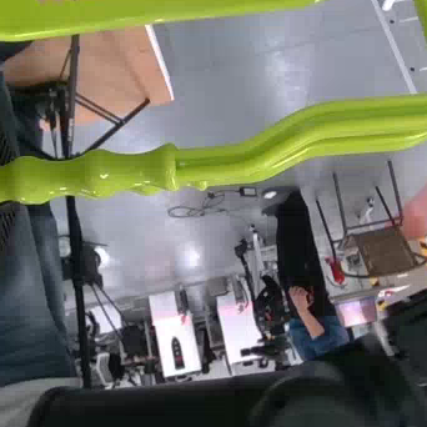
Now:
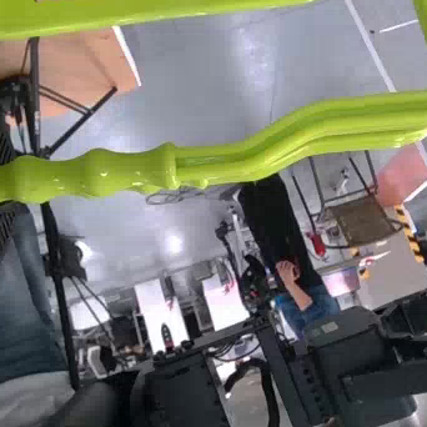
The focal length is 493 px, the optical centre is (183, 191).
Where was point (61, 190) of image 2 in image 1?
moved
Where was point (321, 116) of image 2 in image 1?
moved
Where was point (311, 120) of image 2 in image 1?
moved
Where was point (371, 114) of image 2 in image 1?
moved
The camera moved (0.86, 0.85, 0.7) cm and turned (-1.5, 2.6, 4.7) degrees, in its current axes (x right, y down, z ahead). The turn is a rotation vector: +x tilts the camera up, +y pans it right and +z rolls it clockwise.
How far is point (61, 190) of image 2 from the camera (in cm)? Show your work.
Match in image 1: it moved, so can't triangulate
Depth ≈ 15.6 cm
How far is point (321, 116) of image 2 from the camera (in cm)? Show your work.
Match in image 1: it moved, so can't triangulate
Depth ≈ 15.2 cm
